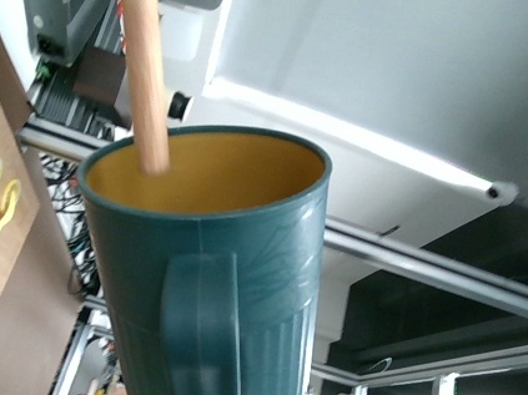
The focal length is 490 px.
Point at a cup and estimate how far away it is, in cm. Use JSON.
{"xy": [207, 246], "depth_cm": 12.6}
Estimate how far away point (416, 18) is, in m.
2.52
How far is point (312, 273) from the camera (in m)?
0.15
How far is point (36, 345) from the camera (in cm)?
131.3
